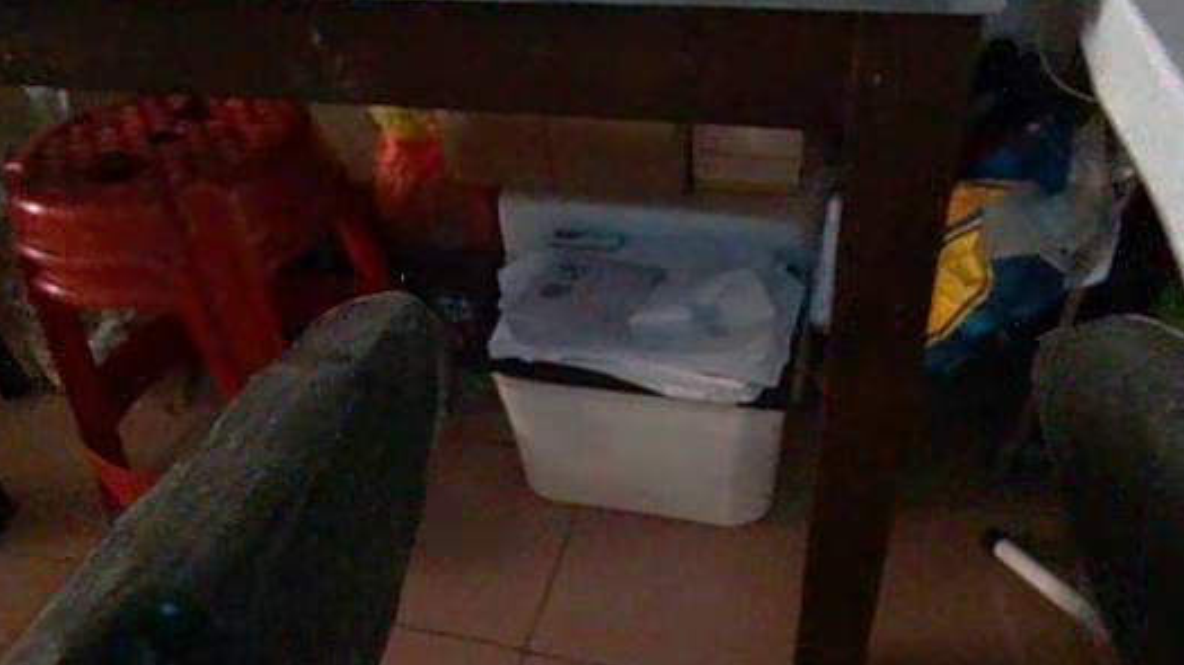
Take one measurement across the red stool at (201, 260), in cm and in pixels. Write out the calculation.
Real size ≈ 32.9 cm
Edges: (49, 337), (345, 189)
Apparent size = sqrt((345 - 49)^2 + (337 - 189)^2) = 331 px
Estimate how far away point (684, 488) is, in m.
1.01
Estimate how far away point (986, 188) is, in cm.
83.7
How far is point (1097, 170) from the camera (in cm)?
81.0
